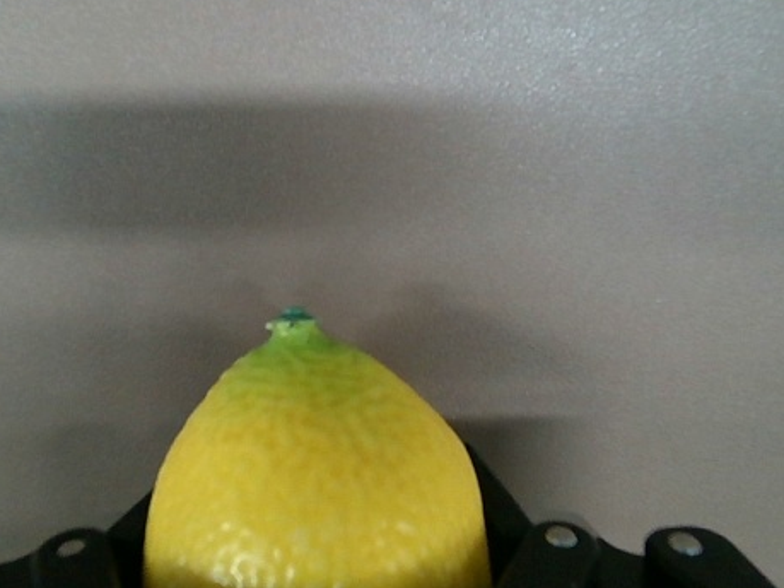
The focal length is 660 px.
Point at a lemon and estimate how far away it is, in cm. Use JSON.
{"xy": [315, 506], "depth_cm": 9.5}
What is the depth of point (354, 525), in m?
0.094
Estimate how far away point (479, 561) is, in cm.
10.2
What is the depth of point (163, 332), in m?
0.152
